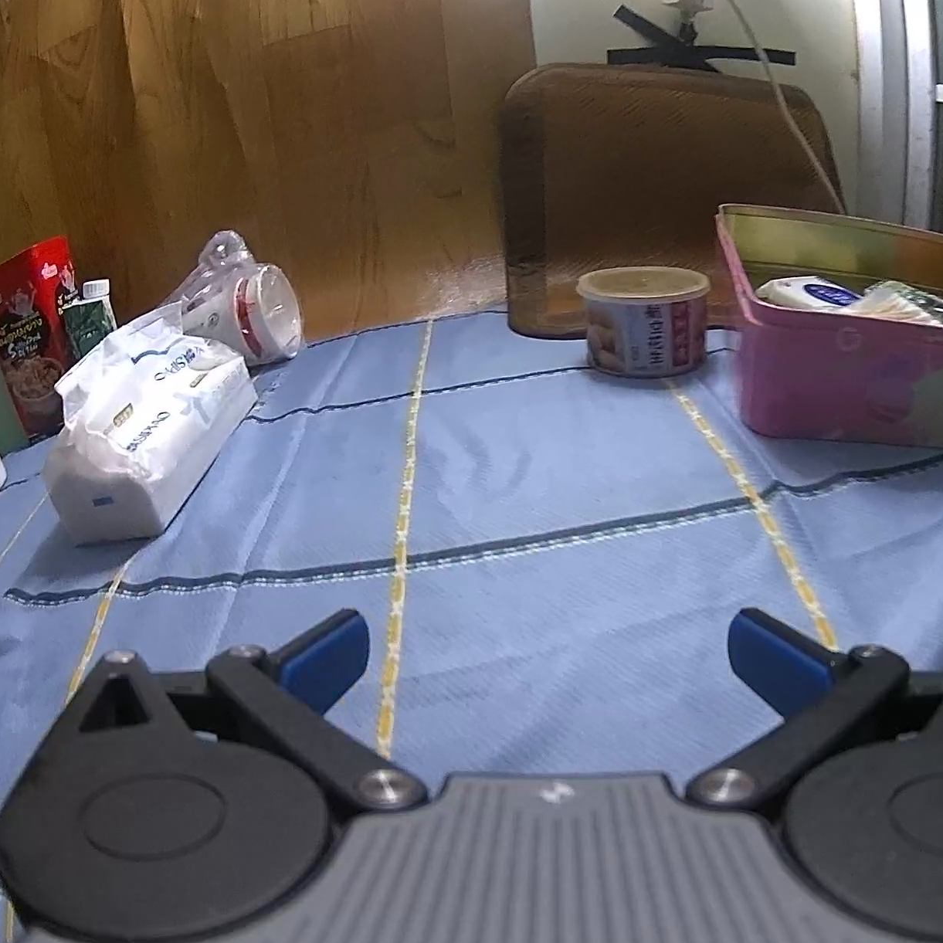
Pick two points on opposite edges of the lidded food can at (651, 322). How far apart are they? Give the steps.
Real span: about 7.4 cm
Opposite edges: (586, 322), (707, 322)
Span in pixels = 707 - 586 = 121 px
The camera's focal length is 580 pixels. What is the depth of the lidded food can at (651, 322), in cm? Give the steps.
Depth = focal length * real span / span in pixels = 580 * 7.4 / 121 = 35.5 cm
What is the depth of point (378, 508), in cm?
25.5
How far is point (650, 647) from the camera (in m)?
0.183
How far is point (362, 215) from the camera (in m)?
0.492
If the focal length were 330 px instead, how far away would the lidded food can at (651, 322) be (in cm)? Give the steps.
Depth = focal length * real span / span in pixels = 330 * 7.4 / 121 = 20.2 cm
